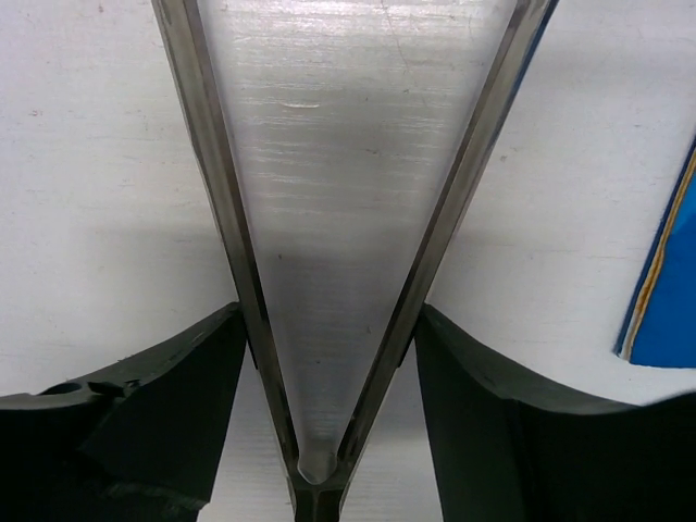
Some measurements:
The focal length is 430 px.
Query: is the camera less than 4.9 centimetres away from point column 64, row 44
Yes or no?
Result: No
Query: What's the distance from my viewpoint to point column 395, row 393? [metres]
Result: 0.165 metres
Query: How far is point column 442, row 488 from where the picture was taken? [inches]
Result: 4.4 inches
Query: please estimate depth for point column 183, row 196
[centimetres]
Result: 13.1 centimetres
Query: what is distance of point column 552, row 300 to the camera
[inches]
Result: 5.7 inches
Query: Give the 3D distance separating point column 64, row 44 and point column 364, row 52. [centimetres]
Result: 8.1 centimetres
